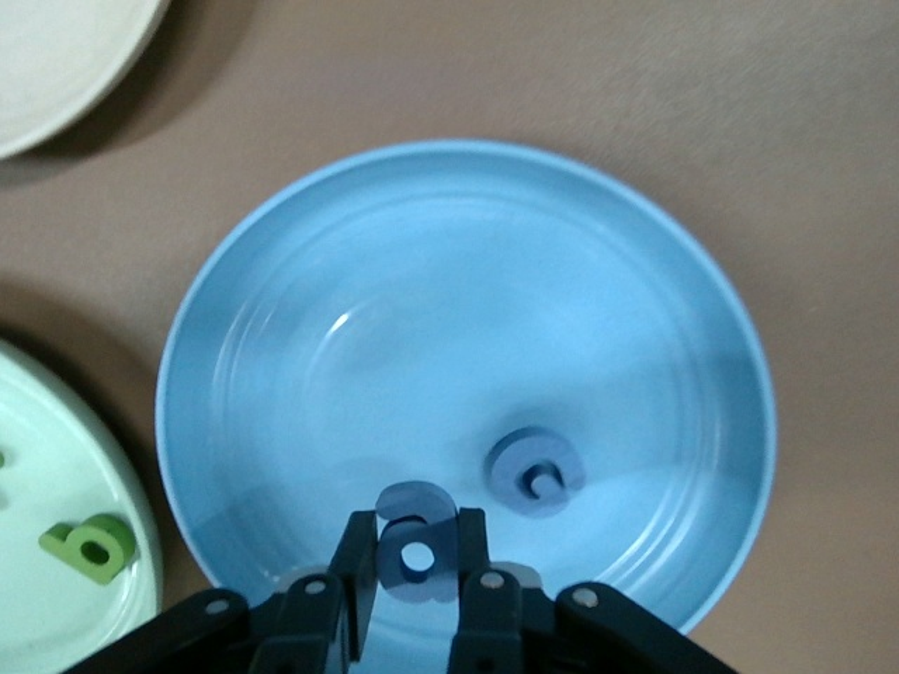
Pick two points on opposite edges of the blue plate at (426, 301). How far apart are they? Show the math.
Physical span ≈ 19.2 cm
Edge pixels: (163, 358), (771, 398)
Span in the image = √((771 - 163)² + (398 - 358)²) = 609 px
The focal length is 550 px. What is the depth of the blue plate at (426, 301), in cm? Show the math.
Depth = focal length · physical span / span in the image = 550 · 19.2 / 609 = 17.3 cm
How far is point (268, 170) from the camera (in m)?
0.185
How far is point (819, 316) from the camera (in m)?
0.182
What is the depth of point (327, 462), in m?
0.203
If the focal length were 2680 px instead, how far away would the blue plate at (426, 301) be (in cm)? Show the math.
Depth = focal length · physical span / span in the image = 2680 · 19.2 / 609 = 84.5 cm
